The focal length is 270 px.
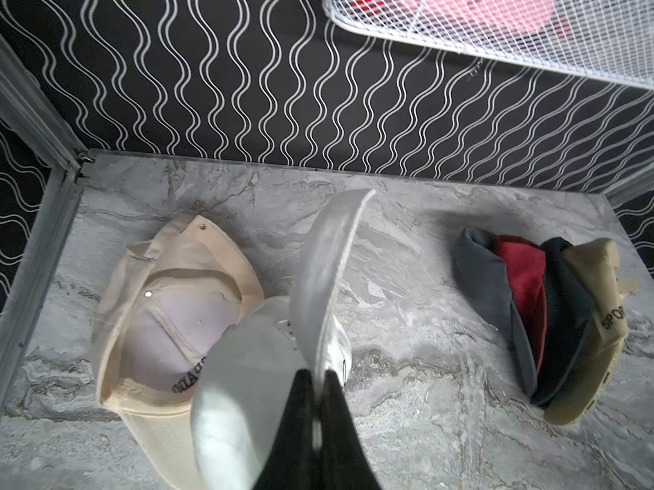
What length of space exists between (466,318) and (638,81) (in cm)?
34.0

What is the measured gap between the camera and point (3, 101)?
334 millimetres

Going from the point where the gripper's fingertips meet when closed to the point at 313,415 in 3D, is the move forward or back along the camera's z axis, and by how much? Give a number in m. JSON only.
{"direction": "back", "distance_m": 0.022}

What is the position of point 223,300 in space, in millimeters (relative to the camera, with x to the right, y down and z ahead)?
(-150, 74, 395)

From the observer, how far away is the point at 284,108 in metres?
0.424

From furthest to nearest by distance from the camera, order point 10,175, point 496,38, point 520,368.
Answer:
point 520,368 → point 10,175 → point 496,38

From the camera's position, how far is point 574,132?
1.687 feet

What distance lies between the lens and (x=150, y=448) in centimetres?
26.6

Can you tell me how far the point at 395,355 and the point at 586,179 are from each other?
2.042 feet

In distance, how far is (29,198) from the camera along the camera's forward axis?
38.8 centimetres

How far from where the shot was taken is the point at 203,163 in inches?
18.71

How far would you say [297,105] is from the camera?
42.2 centimetres

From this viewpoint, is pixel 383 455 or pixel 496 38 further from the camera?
pixel 383 455

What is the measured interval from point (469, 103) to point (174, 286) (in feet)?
1.722

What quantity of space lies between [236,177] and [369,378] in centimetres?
37.3

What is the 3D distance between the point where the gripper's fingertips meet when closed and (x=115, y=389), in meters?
0.270

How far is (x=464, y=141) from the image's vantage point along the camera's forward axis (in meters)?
0.517

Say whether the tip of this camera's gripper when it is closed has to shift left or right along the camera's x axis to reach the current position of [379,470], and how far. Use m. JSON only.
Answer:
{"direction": "right", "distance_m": 0.069}

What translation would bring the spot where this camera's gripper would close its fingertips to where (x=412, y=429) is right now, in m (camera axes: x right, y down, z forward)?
(0.118, 0.189, 0.292)

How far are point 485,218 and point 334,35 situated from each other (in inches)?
17.18

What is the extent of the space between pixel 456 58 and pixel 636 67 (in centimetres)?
18.6

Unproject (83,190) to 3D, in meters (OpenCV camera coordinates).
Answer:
(-0.386, -0.080, 0.418)

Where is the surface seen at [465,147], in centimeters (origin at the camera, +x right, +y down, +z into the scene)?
(26.7, -17.9, 53.1)

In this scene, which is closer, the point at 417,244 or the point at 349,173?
the point at 417,244

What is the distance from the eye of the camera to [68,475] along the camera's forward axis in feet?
0.966

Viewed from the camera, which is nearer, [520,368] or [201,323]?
[201,323]

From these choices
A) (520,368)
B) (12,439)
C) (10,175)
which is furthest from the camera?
(520,368)
